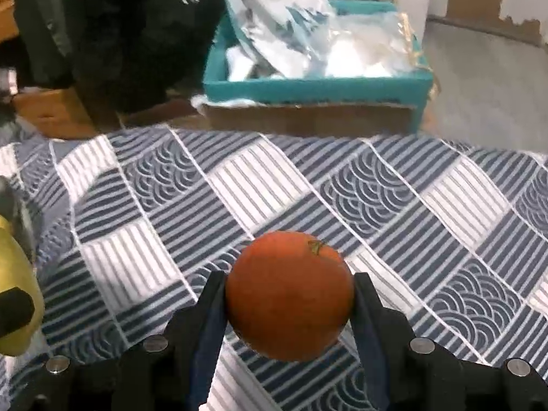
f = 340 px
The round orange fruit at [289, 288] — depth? approx. 9.8 cm
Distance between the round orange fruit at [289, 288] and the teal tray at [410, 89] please approx. 45.9 cm
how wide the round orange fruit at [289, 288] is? approx. 4.0 cm
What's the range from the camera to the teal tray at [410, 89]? approx. 47.2 cm
